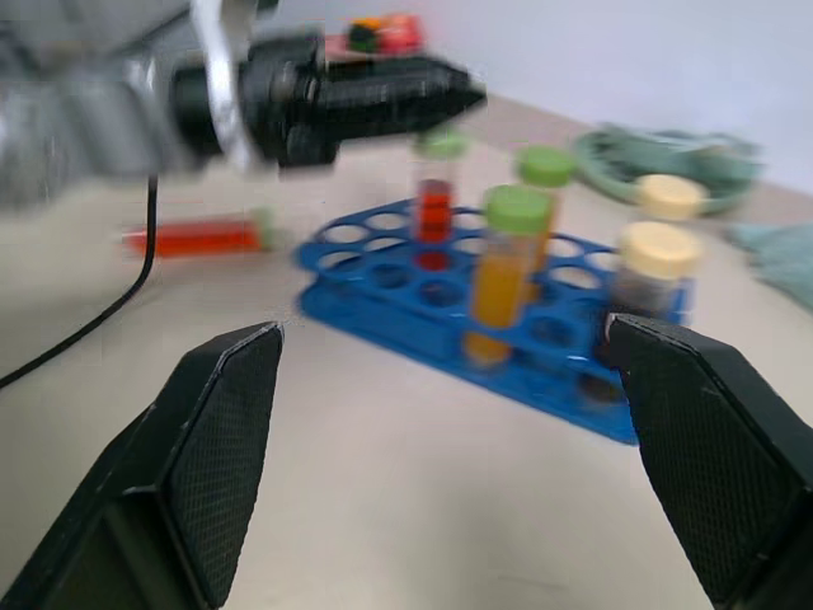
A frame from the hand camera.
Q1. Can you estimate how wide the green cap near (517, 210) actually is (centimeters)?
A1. 3.0 centimeters.

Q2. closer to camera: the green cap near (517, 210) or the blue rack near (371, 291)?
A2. The green cap.

